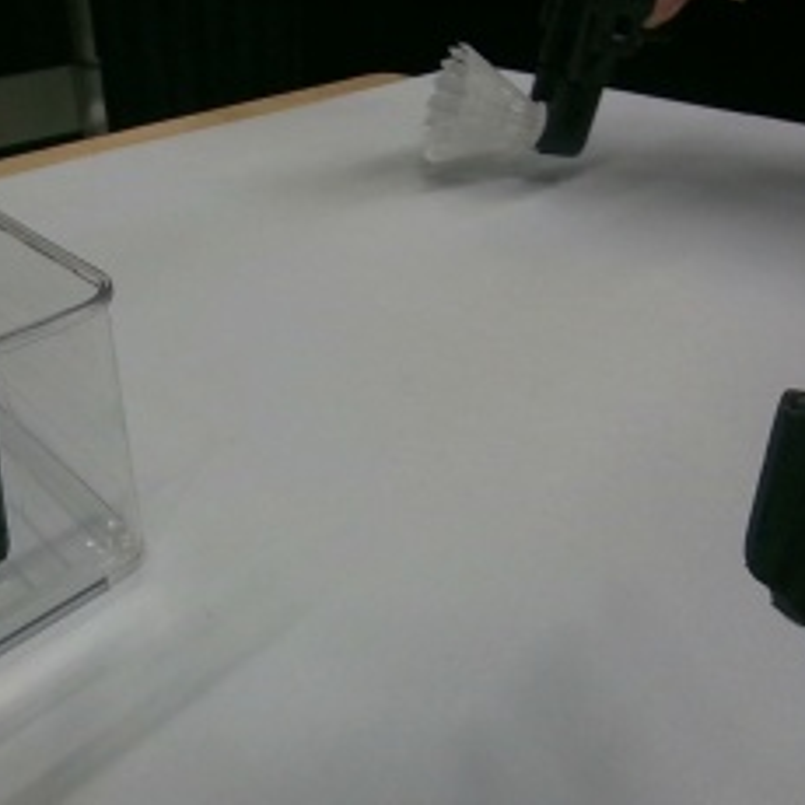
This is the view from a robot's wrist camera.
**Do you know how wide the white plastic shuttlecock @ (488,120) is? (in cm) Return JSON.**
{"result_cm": 6.2}

